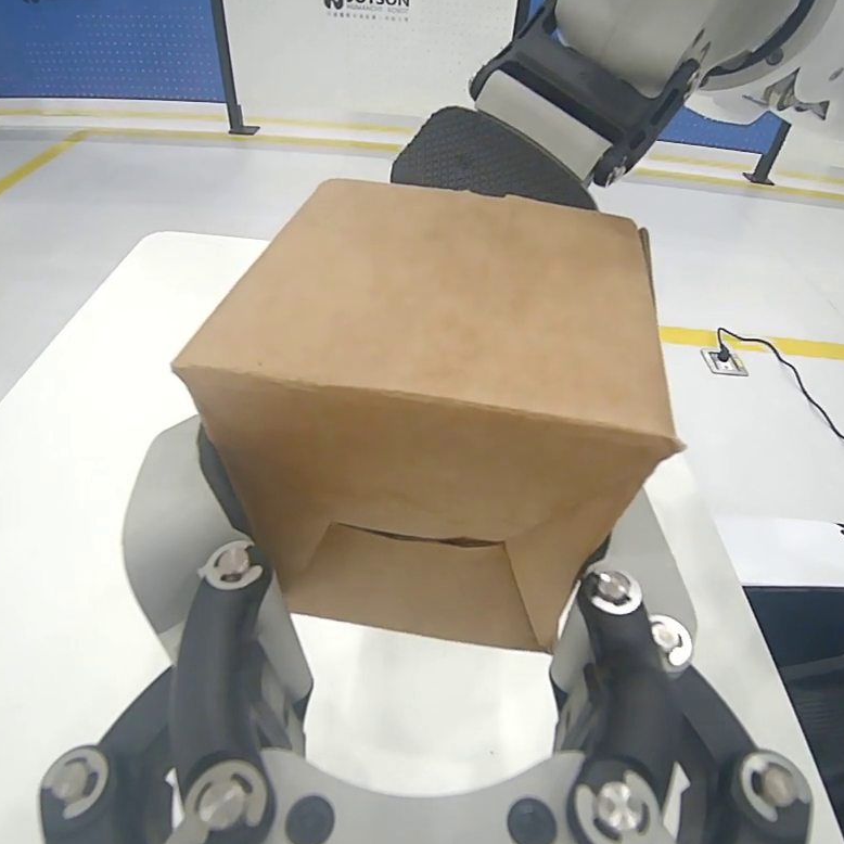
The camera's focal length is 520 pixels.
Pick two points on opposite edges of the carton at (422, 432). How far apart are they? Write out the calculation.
True span ≈ 10.5 cm
Edge pixels: (391, 628), (462, 193)
Span in the image = sqrt((462 - 391)^2 + (628 - 193)^2) = 441 px
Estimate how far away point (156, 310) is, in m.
0.53
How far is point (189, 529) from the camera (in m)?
0.09
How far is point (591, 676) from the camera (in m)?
0.09
